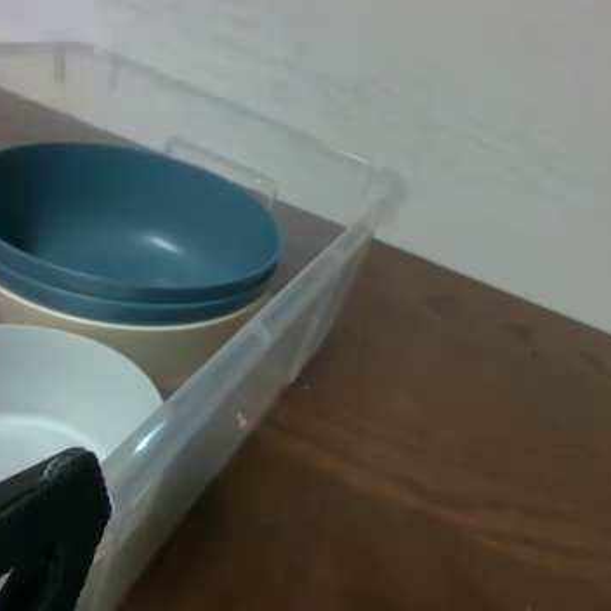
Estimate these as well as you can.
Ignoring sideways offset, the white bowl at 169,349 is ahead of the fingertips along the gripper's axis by 17.2 cm.
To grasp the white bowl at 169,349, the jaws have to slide left.
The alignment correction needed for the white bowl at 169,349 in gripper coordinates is 10.0 cm left and 7.0 cm down.
